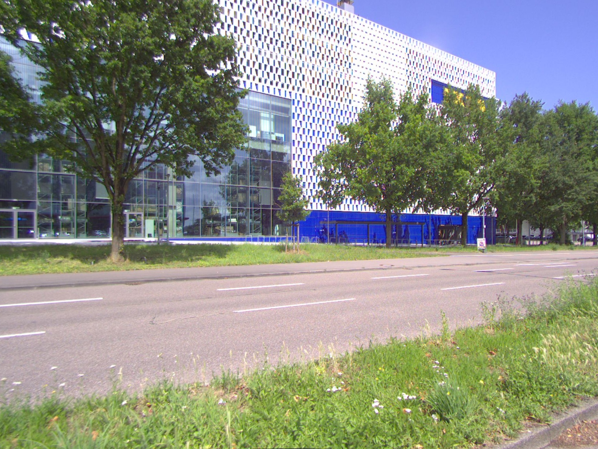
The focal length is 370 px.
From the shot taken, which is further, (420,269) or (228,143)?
(228,143)

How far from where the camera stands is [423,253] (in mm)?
25200

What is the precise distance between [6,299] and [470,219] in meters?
64.0

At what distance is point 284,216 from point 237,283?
11.3 meters

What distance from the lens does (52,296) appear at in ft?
29.1

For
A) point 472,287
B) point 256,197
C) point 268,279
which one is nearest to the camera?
point 472,287

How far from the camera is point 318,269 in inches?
656

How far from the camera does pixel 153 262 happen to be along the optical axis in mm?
17389

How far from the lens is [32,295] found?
920cm

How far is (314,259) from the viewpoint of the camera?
2007 centimetres

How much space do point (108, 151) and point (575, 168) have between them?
48.5m

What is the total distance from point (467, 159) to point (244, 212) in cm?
2864

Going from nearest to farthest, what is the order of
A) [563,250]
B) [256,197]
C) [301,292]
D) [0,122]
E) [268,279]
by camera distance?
1. [301,292]
2. [268,279]
3. [0,122]
4. [563,250]
5. [256,197]

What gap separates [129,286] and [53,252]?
10149 millimetres

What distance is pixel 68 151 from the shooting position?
18.2 meters

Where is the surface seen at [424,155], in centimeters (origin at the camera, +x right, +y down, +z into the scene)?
(995, -526, 2939)

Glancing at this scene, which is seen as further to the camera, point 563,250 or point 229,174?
point 229,174

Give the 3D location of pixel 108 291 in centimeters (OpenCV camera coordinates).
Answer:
(-519, 176, 994)

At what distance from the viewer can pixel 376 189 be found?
30.9 m

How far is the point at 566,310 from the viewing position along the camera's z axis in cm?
539

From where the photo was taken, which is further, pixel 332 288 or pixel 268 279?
pixel 268 279

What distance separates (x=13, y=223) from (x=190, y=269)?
2216 centimetres

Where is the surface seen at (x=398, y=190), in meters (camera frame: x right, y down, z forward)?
(8.33, -2.75, 31.07)
